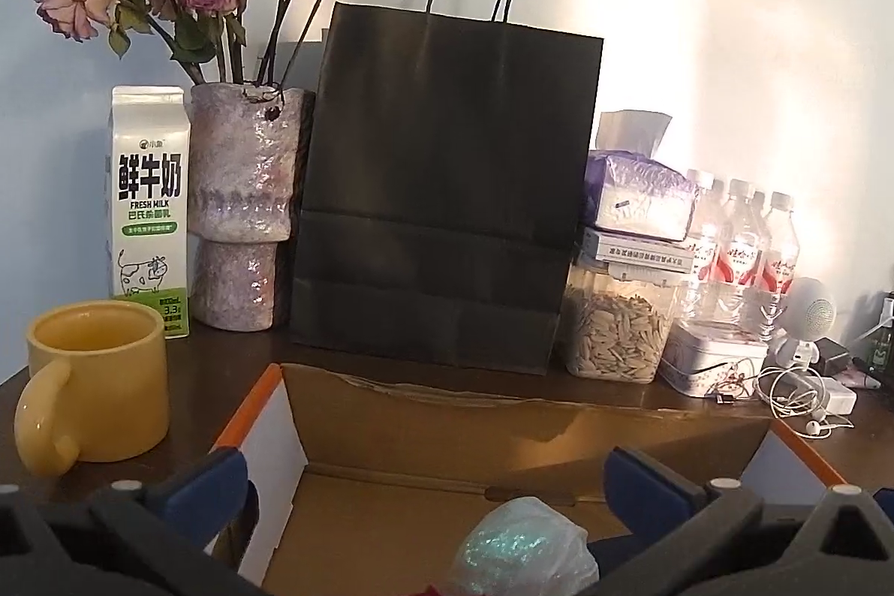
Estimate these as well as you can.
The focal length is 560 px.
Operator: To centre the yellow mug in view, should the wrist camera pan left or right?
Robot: Left.
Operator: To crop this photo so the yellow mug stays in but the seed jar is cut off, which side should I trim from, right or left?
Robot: Right.
